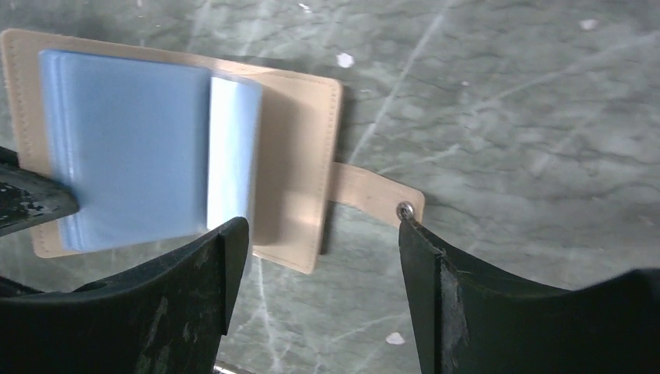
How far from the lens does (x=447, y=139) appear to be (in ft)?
0.518

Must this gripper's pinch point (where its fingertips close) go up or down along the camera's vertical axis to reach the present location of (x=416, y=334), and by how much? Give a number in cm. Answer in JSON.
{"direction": "down", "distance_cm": 3.4}

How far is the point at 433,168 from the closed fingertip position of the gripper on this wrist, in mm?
61

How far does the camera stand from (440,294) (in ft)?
0.293

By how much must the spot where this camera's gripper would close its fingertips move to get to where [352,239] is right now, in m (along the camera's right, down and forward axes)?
(0.015, 0.012, 0.040)

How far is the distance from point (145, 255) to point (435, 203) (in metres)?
0.203

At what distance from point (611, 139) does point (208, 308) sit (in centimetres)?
16.8

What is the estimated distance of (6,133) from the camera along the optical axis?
0.239 m

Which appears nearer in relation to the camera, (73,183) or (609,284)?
(609,284)

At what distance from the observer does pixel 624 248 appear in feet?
0.498

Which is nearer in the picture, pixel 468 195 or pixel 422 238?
pixel 422 238

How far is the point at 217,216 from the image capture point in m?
0.188

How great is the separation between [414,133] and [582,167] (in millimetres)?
74

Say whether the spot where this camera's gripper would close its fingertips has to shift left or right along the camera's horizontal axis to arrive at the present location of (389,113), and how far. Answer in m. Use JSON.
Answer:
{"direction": "right", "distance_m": 0.031}

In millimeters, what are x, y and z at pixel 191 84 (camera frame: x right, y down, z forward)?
(-71, -49, 165)

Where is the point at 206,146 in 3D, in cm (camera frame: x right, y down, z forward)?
(-6.9, -2.0, 17.9)

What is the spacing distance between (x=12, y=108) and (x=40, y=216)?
47 millimetres

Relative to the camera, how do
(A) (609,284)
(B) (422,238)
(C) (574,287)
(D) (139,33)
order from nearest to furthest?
(A) (609,284)
(B) (422,238)
(C) (574,287)
(D) (139,33)

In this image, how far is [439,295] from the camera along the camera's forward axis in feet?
0.297

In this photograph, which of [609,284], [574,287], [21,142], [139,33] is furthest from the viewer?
[139,33]

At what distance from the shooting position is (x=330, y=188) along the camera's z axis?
0.182 m

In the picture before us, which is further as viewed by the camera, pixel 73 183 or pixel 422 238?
pixel 73 183

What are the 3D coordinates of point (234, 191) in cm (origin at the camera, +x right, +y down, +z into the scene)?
(-5.3, 0.3, 17.7)

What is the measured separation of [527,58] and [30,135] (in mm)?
211

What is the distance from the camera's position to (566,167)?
0.485 feet

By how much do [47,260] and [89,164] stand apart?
0.618ft

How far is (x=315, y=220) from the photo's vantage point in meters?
0.187
